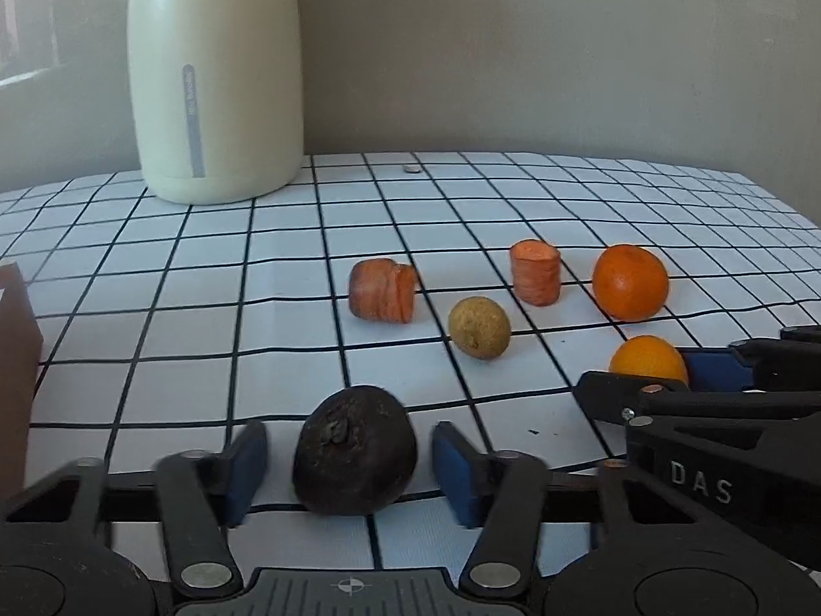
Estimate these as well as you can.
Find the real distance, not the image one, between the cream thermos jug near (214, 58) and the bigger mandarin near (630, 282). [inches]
Roughly 11.2 inches.
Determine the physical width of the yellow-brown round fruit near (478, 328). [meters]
Around 0.029 meters, I'd say.
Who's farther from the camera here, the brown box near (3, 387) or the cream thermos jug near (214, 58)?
The cream thermos jug.
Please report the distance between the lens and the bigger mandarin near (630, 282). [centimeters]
It's roughly 21.7 centimeters from the lens.
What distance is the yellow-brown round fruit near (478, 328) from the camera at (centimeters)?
The depth is 20.1 centimeters.
